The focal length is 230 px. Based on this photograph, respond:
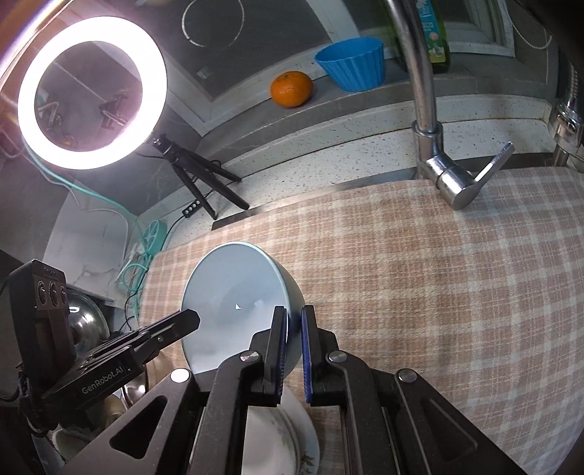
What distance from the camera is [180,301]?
363mm

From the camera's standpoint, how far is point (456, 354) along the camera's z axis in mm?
154

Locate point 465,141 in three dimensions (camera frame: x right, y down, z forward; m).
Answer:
(0.272, -0.178, 0.246)

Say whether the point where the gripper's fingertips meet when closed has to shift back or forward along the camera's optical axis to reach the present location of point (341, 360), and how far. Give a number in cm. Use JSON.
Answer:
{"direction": "back", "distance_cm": 5.4}

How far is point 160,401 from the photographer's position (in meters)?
0.052

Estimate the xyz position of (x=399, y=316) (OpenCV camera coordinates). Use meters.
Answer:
(0.103, 0.061, 0.196)

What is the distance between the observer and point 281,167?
41.2 centimetres

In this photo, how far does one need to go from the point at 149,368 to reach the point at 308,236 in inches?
11.88

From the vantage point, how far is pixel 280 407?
0.176 meters

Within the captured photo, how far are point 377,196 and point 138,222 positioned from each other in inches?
28.75

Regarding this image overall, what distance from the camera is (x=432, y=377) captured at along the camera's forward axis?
6.17 inches

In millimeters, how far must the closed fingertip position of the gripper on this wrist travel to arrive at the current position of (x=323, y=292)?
119

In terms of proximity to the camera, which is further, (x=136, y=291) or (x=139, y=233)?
(x=139, y=233)

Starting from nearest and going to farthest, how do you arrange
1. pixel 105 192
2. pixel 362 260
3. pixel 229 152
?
pixel 362 260 < pixel 229 152 < pixel 105 192

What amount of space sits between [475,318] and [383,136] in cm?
31.1

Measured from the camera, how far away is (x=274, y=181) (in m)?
0.406

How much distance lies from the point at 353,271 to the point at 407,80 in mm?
310

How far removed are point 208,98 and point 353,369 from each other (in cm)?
55.4

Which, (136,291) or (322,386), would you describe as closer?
(322,386)

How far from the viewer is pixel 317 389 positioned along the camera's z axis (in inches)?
2.62

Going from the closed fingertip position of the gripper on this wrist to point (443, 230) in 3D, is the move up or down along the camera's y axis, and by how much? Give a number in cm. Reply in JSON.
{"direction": "up", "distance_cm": 6.1}

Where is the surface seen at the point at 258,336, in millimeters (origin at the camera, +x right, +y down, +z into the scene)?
(-16, 37, 97)

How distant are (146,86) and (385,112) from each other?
0.350 metres

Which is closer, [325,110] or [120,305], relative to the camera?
[325,110]

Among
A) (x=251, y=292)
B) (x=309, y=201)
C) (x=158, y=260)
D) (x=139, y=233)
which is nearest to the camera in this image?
(x=251, y=292)

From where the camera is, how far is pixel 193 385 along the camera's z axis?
0.064 metres

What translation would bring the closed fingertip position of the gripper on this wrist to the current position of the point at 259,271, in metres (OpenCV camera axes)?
(-0.025, -0.024, 0.027)
